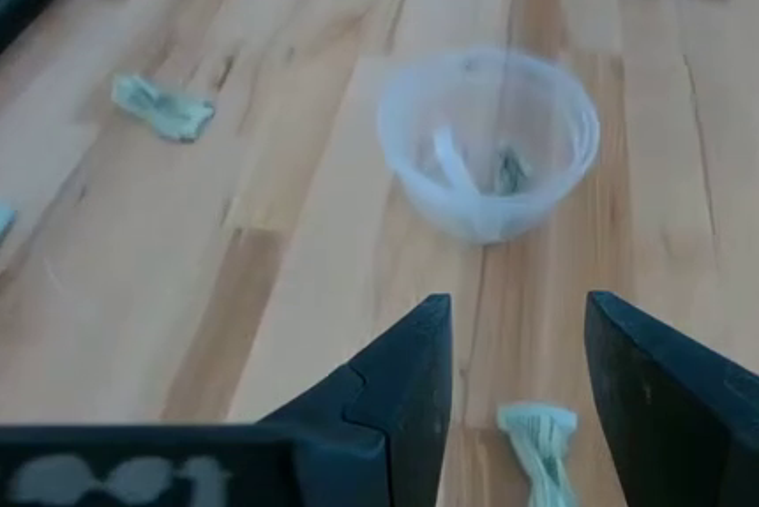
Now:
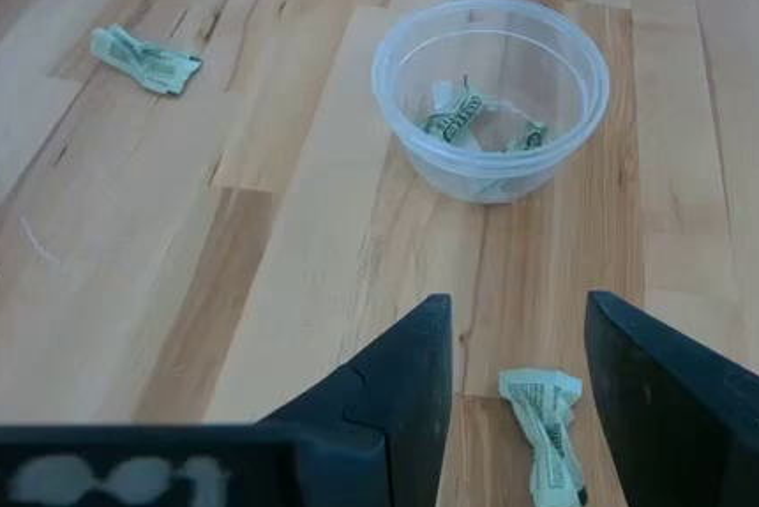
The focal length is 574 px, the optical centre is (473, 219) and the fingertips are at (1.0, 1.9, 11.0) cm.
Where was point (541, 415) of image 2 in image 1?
[537, 447]
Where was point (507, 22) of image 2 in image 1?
[503, 71]
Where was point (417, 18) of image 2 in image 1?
[418, 67]
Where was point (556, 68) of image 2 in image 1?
[550, 113]
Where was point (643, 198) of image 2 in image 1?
[634, 236]
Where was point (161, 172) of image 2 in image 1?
[175, 213]
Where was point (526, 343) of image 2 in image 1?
[524, 377]
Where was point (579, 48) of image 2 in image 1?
[572, 95]
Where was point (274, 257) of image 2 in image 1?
[283, 293]
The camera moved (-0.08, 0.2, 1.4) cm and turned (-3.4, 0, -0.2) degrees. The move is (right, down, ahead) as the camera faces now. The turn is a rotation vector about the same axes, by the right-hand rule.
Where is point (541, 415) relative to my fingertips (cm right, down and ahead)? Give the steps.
Match in image 1: (537, 447)
Lens distortion: small
Without the rotation = (537, 447) rotated by (3.4, 0, 0.2) degrees = (535, 409)
Disparity in x = 535 - 541 = -6 px, too small to triangulate
Depth ≈ 22.5 cm
Right of the camera = (x - centre x) × depth / focal length = (541 - 473) × 22.5 / 574 = 2.7 cm
Down from the camera = (y - centre y) × depth / focal length = (415 - 219) × 22.5 / 574 = 7.7 cm
Offset = (right, down, depth) - fingertips = (2.7, 7.7, 22.5) - (1.0, 1.9, 11.0) = (1.7, 5.8, 11.5) cm
Between the fingers? no
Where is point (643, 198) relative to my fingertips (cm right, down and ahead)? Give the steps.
Match in image 1: (634, 236)
Lens distortion: small
Without the rotation = (634, 236) rotated by (3.4, 0, 0.2) degrees = (634, 202)
Disparity in x = 634 - 643 = -9 px, too small to triangulate
Depth ≈ 28.9 cm
Right of the camera = (x - centre x) × depth / focal length = (643 - 473) × 28.9 / 574 = 8.6 cm
Down from the camera = (y - centre y) × depth / focal length = (198 - 219) × 28.9 / 574 = -1.1 cm
Offset = (right, down, depth) - fingertips = (8.6, -1.1, 28.9) - (1.0, 1.9, 11.0) = (7.6, -3.0, 17.9) cm
Between the fingers? no
